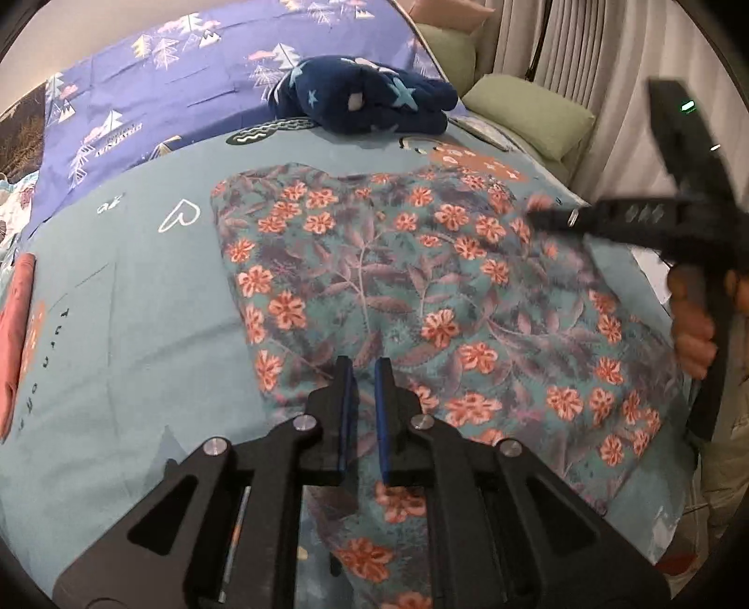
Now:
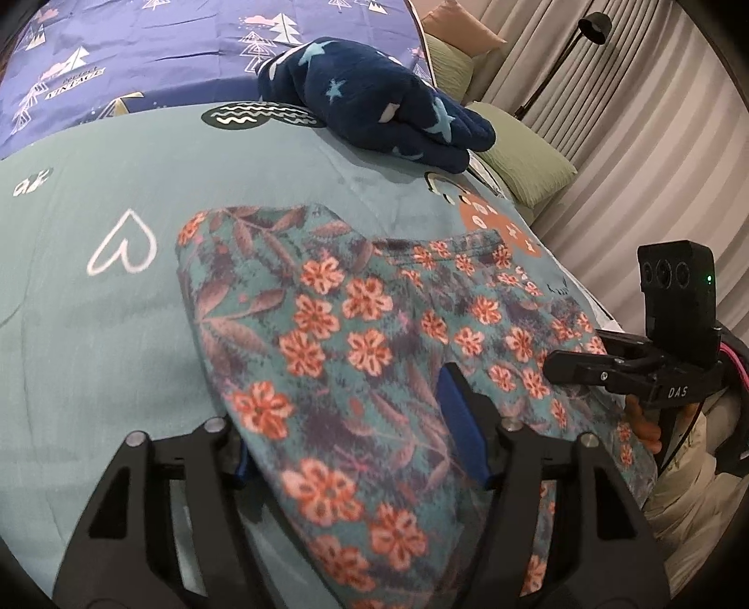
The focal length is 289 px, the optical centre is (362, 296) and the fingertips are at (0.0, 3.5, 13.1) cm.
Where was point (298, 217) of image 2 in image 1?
[284, 169]
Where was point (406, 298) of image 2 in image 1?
[349, 194]
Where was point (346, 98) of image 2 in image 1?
[320, 100]
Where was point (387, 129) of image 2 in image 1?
[361, 114]
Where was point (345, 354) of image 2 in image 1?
[301, 224]
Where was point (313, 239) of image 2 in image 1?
[292, 177]
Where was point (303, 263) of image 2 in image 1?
[284, 188]
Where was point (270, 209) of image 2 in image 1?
[265, 168]
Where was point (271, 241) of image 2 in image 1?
[264, 183]
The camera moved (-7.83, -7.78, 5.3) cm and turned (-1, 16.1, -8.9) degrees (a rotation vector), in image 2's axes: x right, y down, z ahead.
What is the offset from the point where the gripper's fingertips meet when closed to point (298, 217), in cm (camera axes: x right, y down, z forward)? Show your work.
Same point in image 1: (284, 169)
Lens distortion: too large to triangulate
Estimated depth ≈ 12.8 cm
Right of the camera ≈ -2.9 cm
Down from the camera ≈ -3.7 cm
Offset = (right, down, depth) - fingertips = (-2.9, -3.7, 12.8) - (0.0, 3.5, 13.1) = (-2.9, -7.2, -0.3) cm
Is that point where the fingertips would close? no
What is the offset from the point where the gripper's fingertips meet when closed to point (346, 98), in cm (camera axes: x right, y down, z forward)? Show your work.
Same point in image 1: (320, 100)
Lens distortion: significant, but it mostly cancels in the depth
Without the rotation = (320, 100) rotated by (1, -16.1, 8.9) degrees = (266, 67)
Parallax in x = 266 - 346 = -80 px
Pixels from centre = 266 - 362 = -96 px
Depth = (focal length × move right - pixels from centre × move ahead) / parallax = (289 × (-7.83) - (-96) × 5.3) / (-80) = (-2262.87 - (-508.8)) / (-80) = -1754.07 / (-80) = 21.9 cm
Right of the camera ≈ -1.4 cm
Down from the camera ≈ -18.1 cm
Offset = (right, down, depth) - fingertips = (-1.4, -18.1, 21.9) - (0.0, 3.5, 13.1) = (-1.4, -21.6, 8.8) cm
Is that point where the fingertips would close? no
